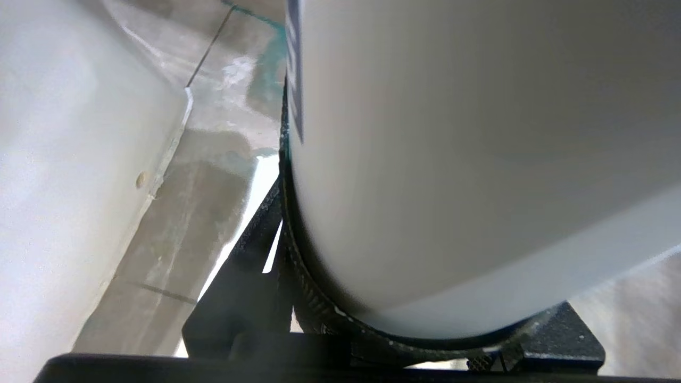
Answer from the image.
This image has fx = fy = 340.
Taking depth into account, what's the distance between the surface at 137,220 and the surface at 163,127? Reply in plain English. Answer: The distance from the surface at 137,220 to the surface at 163,127 is 11.7 cm.
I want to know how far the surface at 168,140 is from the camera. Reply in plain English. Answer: Relative to the camera, the surface at 168,140 sits at a depth of 43.5 cm.
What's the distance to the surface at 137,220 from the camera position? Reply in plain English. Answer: Seen from the camera, the surface at 137,220 lies at a depth of 39.2 cm.
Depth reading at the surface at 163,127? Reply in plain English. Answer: Along the camera's viewing axis, the surface at 163,127 is 41.9 cm out.
